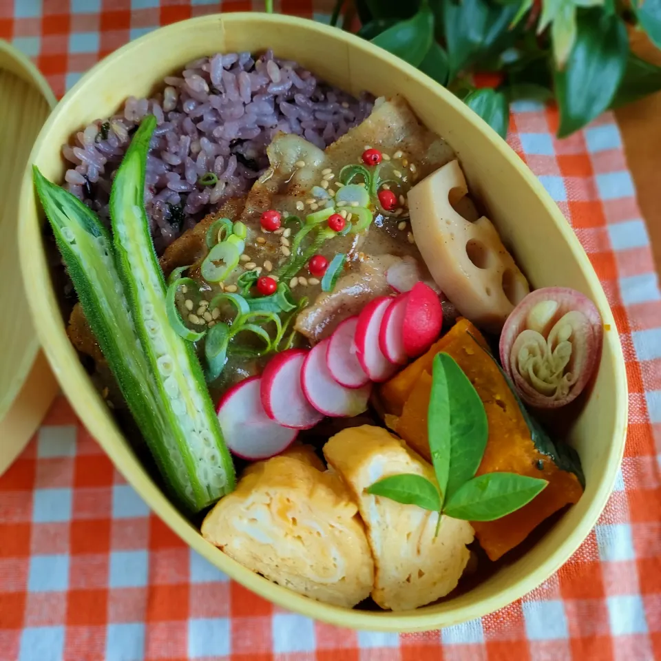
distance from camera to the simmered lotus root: 0.26 m
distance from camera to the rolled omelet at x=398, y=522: 0.23 m
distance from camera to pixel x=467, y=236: 0.27 m
